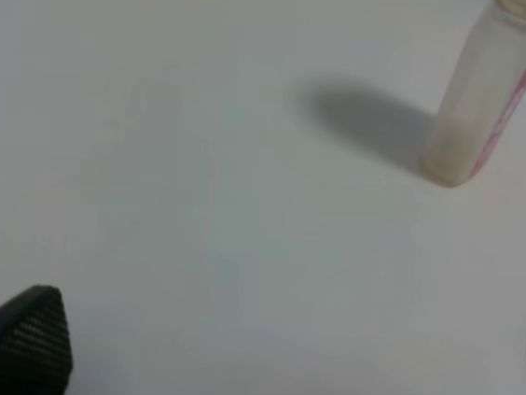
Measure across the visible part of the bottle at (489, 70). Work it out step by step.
True span ~ 5.0 cm
Endpoints: (461, 54), (525, 91)
Apparent span = sqrt((525 - 461)**2 + (91 - 54)**2) = 74 px
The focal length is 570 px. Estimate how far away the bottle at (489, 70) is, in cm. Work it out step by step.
Depth = focal length * true span / apparent span = 570 * 5.0 / 74 = 38.5 cm
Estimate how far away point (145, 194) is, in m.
0.420
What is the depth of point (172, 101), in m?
0.479
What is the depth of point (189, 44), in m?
0.522
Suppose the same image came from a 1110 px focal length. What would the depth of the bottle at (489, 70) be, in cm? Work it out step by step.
Depth = focal length * true span / apparent span = 1110 * 5.0 / 74 = 75.0 cm
